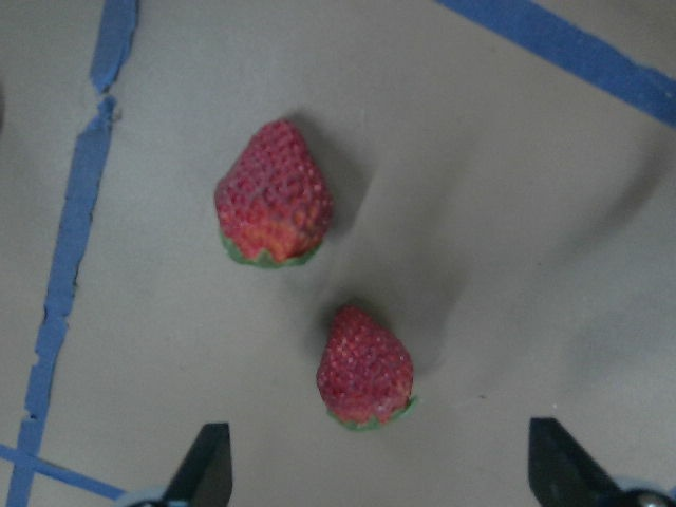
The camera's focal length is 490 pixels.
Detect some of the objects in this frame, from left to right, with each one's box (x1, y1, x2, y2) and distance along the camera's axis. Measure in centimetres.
1. red strawberry: [214, 119, 333, 267]; 12.0 cm
2. red strawberry: [317, 305, 414, 430]; 14.7 cm

